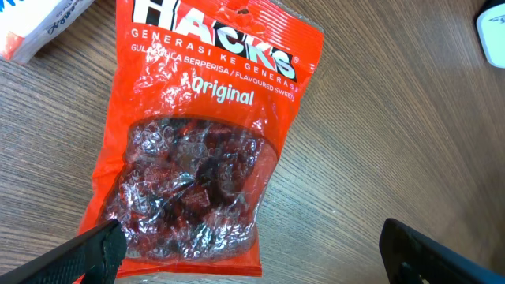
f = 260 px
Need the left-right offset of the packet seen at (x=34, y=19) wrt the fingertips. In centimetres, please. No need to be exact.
7 cm to the left
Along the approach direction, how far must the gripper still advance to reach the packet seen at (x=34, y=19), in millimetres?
~25 mm
